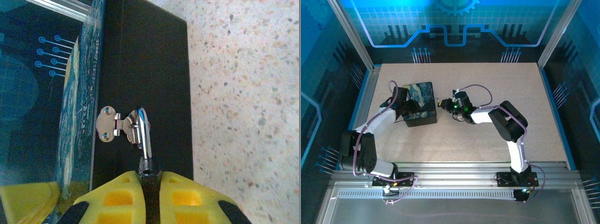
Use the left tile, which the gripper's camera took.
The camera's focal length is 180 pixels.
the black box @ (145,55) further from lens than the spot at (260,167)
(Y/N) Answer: Y.
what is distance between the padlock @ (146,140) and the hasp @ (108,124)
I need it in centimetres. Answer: About 3.0 centimetres, straight-line.
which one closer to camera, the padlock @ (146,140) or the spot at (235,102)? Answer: The padlock @ (146,140) is the nearer one.
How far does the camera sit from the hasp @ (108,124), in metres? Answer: Its depth is about 0.110 metres.
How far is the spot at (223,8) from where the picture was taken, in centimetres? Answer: The camera is 14.7 centimetres from the spot at (223,8).
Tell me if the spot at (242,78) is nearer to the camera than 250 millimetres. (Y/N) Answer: Y.
